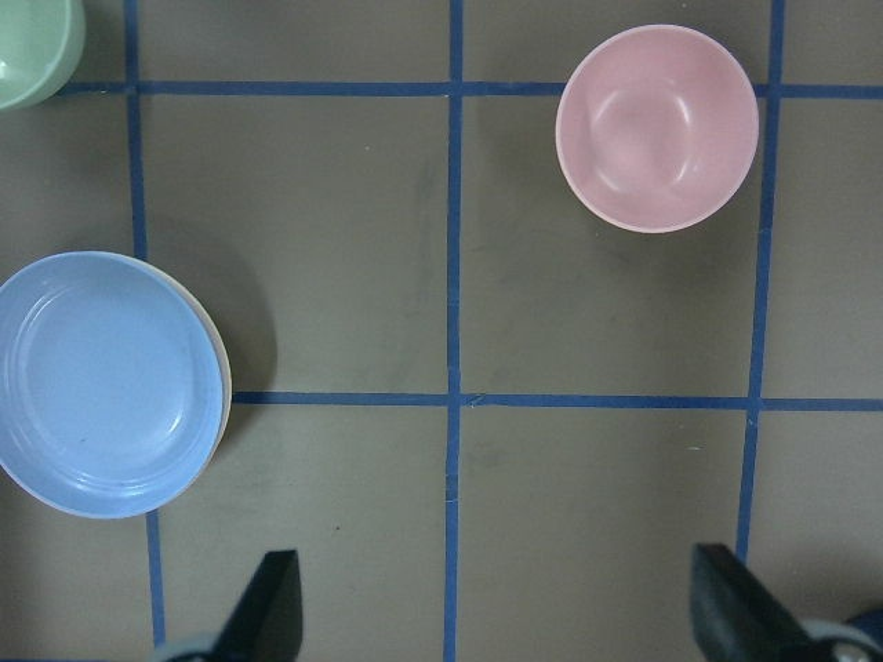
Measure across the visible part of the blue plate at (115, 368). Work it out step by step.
Actual span ≈ 20.1 cm
Edge pixels: (115, 254), (115, 516)
Span in the image = 516 - 254 = 262 px
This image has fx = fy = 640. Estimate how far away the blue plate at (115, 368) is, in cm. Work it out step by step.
Depth = focal length * actual span / span in the image = 640 * 20.1 / 262 = 49.1 cm
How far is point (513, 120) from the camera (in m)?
0.482
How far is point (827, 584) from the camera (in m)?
0.526
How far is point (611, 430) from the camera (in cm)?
51.0
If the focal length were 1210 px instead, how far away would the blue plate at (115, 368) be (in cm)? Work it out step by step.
Depth = focal length * actual span / span in the image = 1210 * 20.1 / 262 = 92.8 cm
